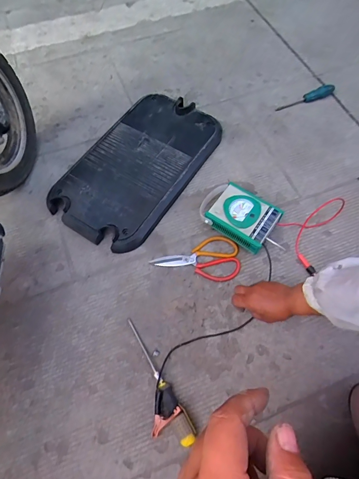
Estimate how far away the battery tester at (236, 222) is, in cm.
71.9
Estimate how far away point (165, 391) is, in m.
0.578
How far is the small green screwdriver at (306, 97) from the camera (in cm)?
94.8
